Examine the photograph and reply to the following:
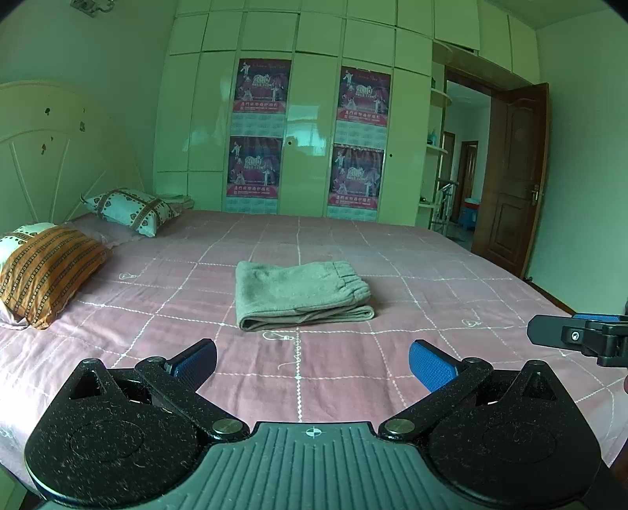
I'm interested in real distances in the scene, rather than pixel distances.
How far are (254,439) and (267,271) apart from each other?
63.4cm

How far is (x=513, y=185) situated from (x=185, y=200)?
2.989 meters

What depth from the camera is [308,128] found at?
6.509ft

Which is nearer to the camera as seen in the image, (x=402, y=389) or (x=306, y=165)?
(x=402, y=389)

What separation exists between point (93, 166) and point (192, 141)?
93.2 centimetres

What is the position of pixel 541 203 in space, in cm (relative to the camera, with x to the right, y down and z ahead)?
(216.0, -63.2, 215.5)

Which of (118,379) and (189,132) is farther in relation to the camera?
(189,132)

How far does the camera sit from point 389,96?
192.3 centimetres

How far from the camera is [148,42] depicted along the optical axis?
1.326 metres

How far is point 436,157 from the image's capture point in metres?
2.353

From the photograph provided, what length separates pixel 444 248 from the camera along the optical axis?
4.194 feet

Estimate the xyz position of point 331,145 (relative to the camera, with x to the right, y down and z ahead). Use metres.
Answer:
(0.122, -0.917, 2.045)

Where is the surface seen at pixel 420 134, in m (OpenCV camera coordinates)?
(0.828, -1.071, 2.053)

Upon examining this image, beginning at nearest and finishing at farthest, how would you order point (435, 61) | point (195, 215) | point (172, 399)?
point (172, 399) < point (195, 215) < point (435, 61)

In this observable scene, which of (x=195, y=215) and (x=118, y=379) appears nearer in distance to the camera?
(x=118, y=379)

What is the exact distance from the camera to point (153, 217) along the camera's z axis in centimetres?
107.1

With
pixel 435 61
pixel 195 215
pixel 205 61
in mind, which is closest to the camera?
pixel 195 215

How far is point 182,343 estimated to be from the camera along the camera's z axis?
0.478 meters

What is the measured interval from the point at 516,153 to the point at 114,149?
3.372 metres

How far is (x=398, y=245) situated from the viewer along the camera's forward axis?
1249 millimetres

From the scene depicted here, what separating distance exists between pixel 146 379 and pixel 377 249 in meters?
1.116

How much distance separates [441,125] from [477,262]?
1.997 metres

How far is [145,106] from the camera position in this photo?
1.589 meters
